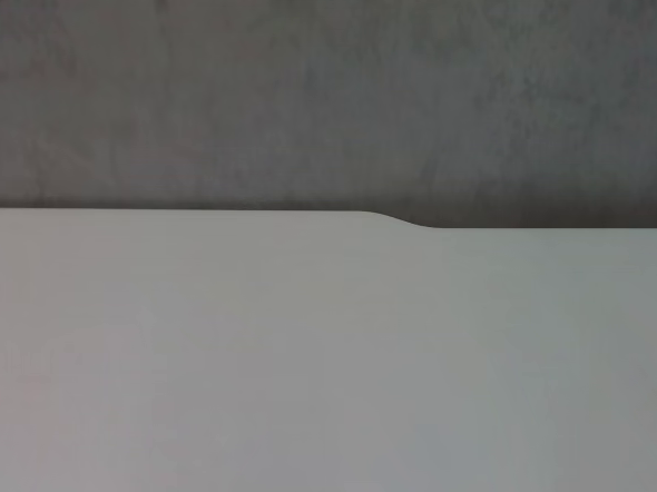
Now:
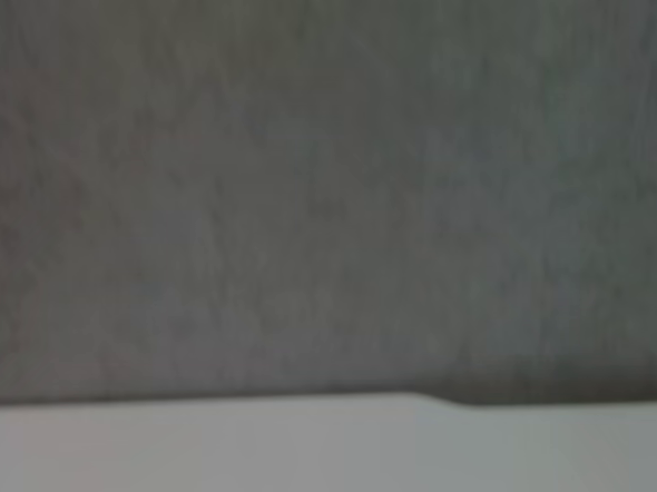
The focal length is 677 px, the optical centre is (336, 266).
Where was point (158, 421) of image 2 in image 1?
[103, 211]
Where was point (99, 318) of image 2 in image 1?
[26, 94]
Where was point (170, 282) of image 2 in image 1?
[109, 56]
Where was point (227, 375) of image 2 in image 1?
[178, 167]
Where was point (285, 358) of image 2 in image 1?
[242, 152]
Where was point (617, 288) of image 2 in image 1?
[604, 93]
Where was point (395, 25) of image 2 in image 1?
out of view
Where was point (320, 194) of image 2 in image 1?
out of view
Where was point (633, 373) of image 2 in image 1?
[600, 182]
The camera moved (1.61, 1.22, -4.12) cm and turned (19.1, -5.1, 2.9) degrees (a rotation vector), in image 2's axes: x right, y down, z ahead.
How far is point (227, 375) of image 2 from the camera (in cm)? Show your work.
In image 1: (178, 167)
Lens distortion: small
Corrected for the turn = (178, 167) rotated by (-19.1, 5.1, -2.9) degrees = (241, 401)
Disparity in y = 401 − 375 = 26 px
Pixels from centre = 401 − 266 = 135 px
Depth = (focal length × move down − pixels from centre × move ahead) ÷ disparity = (677 × 1.22 − 135 × (-4.12)) ÷ 26 = (825.94 − (-556.2)) ÷ 26 = 1382.14 ÷ 26 = 53.2 cm
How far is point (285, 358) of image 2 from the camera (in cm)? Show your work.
In image 1: (242, 152)
Lens distortion: small
Corrected for the turn = (242, 152) rotated by (-19.1, 5.1, -2.9) degrees = (303, 383)
Disparity in y = 383 − 358 = 25 px
Pixels from centre = 383 − 266 = 117 px
Depth = (focal length × move down − pixels from centre × move ahead) ÷ disparity = (677 × 1.22 − 117 × (-4.12)) ÷ 25 = (825.94 − (-482.04)) ÷ 25 = 1307.98 ÷ 25 = 52.3 cm
